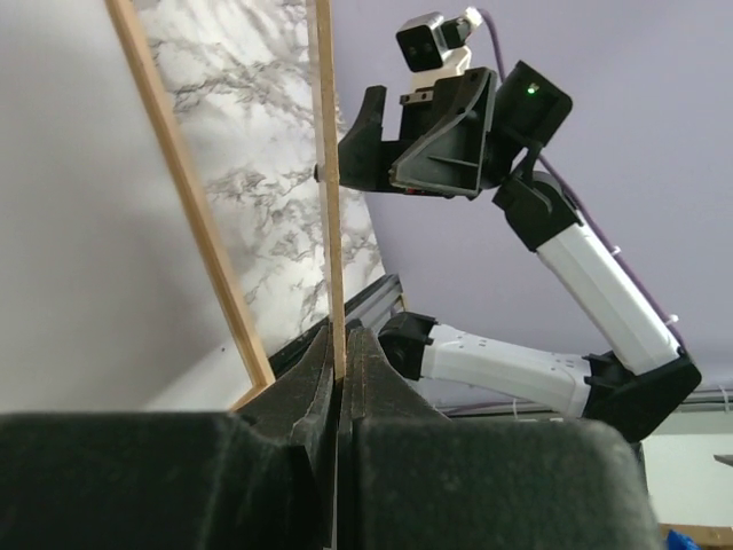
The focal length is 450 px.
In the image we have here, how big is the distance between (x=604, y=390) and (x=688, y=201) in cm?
40.0

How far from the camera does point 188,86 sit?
47.9cm

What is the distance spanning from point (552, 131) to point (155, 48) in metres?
0.40

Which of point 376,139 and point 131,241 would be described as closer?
point 131,241

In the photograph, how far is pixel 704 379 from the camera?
0.76 metres

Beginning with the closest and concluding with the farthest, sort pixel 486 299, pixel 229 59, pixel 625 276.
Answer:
pixel 625 276 < pixel 229 59 < pixel 486 299

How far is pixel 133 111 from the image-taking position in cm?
41.0

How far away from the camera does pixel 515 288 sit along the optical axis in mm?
833

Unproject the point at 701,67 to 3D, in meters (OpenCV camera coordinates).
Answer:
(0.477, -0.307, 0.638)

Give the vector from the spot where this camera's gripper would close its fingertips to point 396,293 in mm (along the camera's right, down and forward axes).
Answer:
(61, 8, 755)

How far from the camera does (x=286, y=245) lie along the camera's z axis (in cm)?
59.5

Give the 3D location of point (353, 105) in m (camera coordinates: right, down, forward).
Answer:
(-0.030, -0.325, 0.833)

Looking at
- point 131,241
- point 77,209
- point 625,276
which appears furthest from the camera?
point 625,276

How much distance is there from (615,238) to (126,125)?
0.72 meters

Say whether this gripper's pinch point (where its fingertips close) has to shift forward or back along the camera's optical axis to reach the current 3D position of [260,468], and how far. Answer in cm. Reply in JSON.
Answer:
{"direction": "back", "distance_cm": 11.5}

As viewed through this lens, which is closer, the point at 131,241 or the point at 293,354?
the point at 131,241

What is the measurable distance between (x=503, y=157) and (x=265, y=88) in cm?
35.0

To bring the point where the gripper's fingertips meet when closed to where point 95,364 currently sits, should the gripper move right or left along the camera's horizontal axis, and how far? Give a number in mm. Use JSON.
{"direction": "left", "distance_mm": 203}

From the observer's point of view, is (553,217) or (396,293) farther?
(396,293)

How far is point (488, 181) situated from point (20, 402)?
0.42m

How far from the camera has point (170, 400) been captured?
39.4 cm

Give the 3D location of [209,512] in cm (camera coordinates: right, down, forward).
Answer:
(-1.1, 1.5, 2.9)

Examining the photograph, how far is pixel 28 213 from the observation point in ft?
1.03

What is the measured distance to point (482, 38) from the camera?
2.392ft

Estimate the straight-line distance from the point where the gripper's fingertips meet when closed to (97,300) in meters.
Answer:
0.29

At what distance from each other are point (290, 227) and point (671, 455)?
1.52m

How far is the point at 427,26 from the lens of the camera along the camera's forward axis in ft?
1.26
